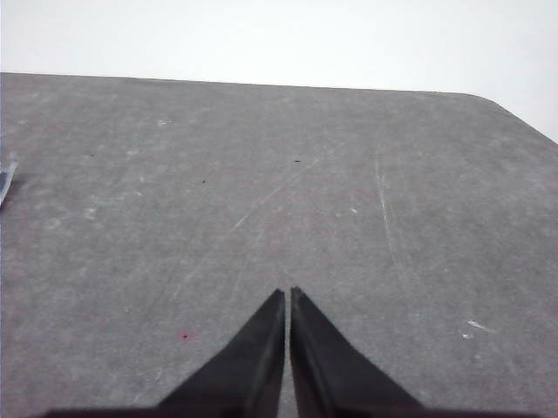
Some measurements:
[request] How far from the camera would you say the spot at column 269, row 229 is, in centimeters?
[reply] 34.4 centimeters
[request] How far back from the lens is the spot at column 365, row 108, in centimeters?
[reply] 63.0 centimeters
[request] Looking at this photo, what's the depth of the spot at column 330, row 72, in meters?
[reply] 0.696 meters
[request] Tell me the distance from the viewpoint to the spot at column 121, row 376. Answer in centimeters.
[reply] 22.1 centimeters
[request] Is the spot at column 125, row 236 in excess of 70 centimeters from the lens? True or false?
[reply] false
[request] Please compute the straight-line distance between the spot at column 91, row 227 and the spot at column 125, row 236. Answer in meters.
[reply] 0.031 meters
